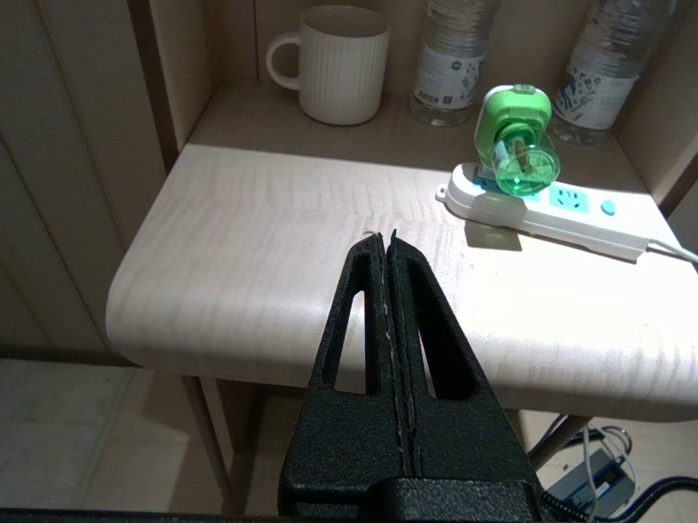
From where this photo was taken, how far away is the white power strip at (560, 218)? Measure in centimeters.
39.7
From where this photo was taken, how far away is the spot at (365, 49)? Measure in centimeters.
46.0
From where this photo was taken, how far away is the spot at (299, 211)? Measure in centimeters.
42.1
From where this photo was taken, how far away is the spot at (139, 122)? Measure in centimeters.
66.0
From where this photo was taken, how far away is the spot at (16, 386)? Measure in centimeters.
109.9
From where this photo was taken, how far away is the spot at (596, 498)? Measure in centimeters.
99.2
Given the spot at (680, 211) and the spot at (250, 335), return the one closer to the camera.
spot at (250, 335)
